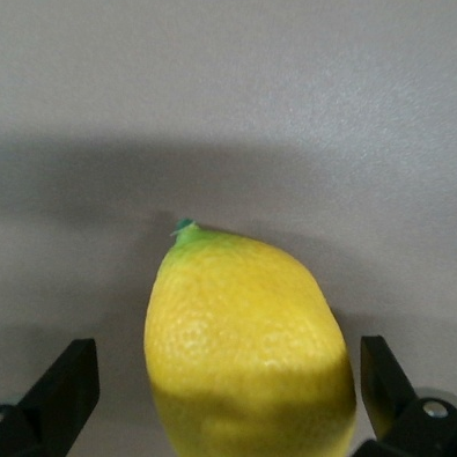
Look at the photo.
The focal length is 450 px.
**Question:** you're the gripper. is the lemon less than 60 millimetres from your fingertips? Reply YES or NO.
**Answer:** YES

